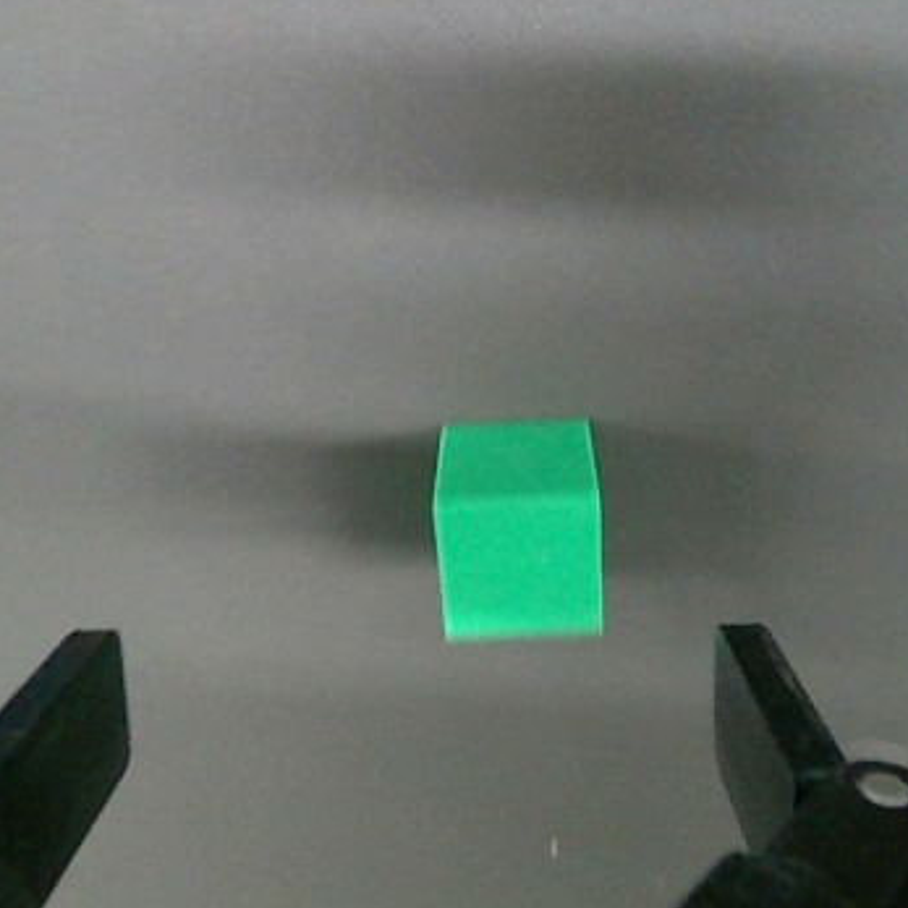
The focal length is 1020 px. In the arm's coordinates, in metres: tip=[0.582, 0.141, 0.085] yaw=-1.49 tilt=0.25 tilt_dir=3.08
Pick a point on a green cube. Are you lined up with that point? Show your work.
Green cube: pixel (516, 495)
Going straight down, the gripper lands at: (446, 526)
Gap right in the image ~ 0.015 m
Gap up in the image ~ 0.006 m
Image right, in the arm's axes = (cos(yaw), sin(yaw)) = (cos(-1.49), sin(-1.49)) = (0.081, -0.997)
Image up, in the arm's axes = (-sin(yaw), cos(yaw)) = (0.997, 0.081)
Move = gap right * image right + gap up * image up = 0.015 * (0.081, -0.997) + 0.006 * (0.997, 0.081) = (0.007, -0.014) m
New position = tip + move = (0.582, 0.141) + (0.007, -0.014) = (0.589, 0.127) m
Length of the move = sqrt(0.007**2 + (-0.014)**2) = 0.016 m
Lined up (within 0.02 m)? 0.016 < 0.02, so yes
